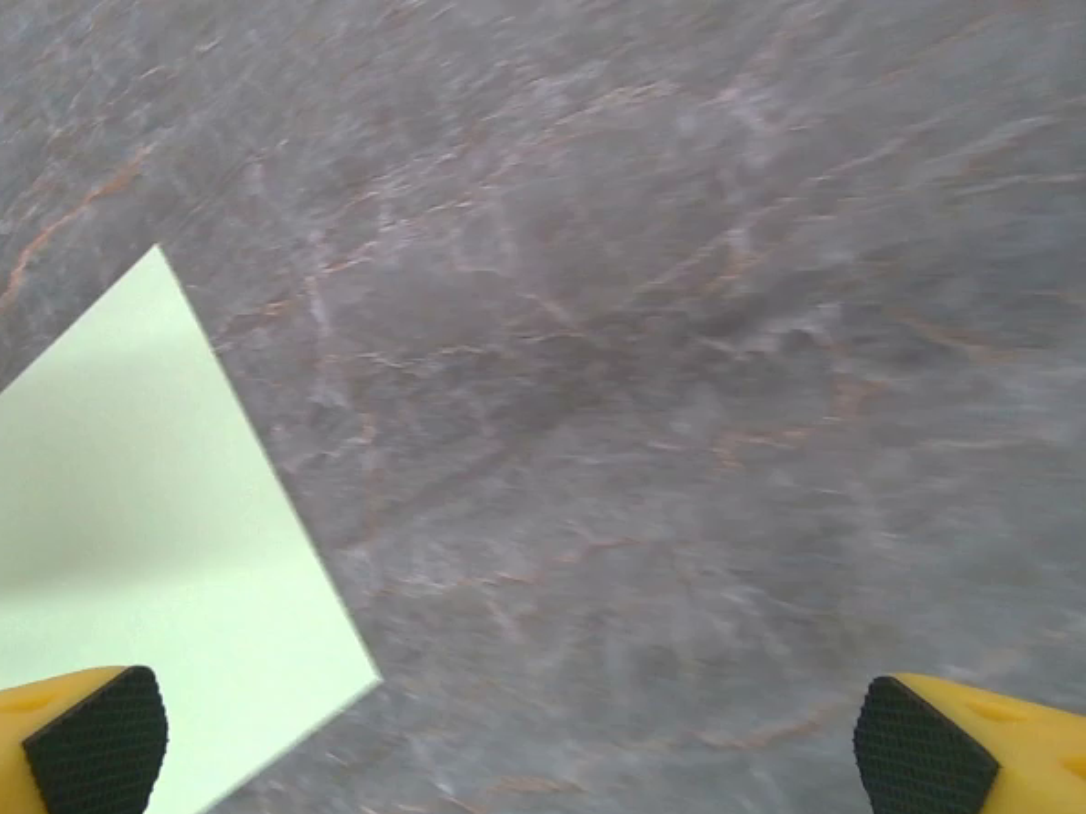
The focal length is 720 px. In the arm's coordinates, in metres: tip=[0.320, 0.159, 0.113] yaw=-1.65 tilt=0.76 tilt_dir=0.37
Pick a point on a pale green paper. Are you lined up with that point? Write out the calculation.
Pale green paper: pixel (108, 522)
Going straight down, the gripper lands at: (659, 647)
Gap right in the image ≈ -0.197 m
Gap up in the image ≈ 0.039 m
Image right, in the arm's axes = (cos(yaw), sin(yaw)) = (cos(-1.65), sin(-1.65)) = (-0.079, -0.997)
Image up, in the arm's axes = (-sin(yaw), cos(yaw)) = (0.997, -0.079)
Move = gap right * image right + gap up * image up = -0.197 * (-0.079, -0.997) + 0.039 * (0.997, -0.079) = (0.054, 0.193) m
Target = tip + move = (0.320, 0.159) + (0.054, 0.193) = (0.374, 0.352) m
Distance to move = sqrt(0.054^2 + 0.193^2) = 0.200 m
Lined up (within 0.02 m)? 0.200 >= 0.02, so no
